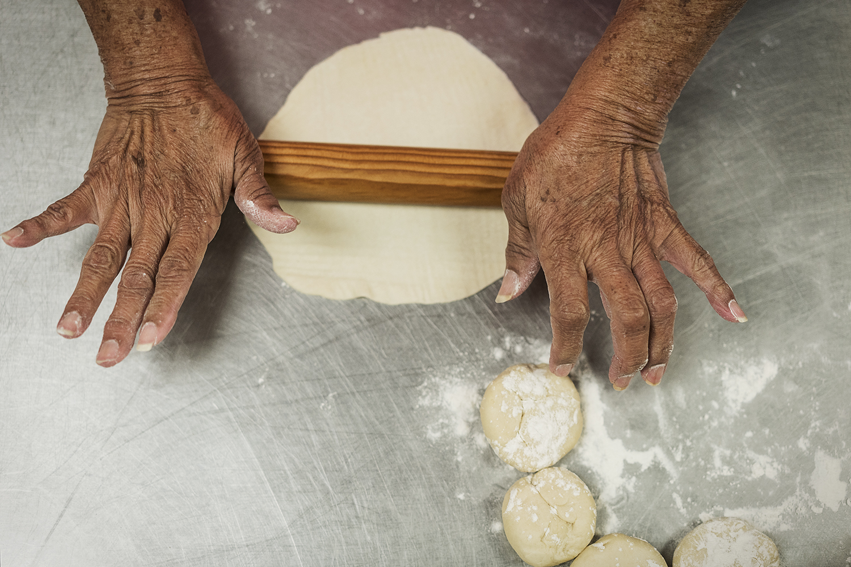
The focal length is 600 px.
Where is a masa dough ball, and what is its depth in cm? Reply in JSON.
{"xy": [531, 417], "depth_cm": 37.1}
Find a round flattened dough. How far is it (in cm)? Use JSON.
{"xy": [410, 117], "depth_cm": 42.4}
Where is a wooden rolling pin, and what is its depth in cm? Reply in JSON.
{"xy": [384, 173], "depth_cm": 38.6}
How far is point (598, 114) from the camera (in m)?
0.36
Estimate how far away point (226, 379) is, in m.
0.39
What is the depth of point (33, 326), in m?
0.39
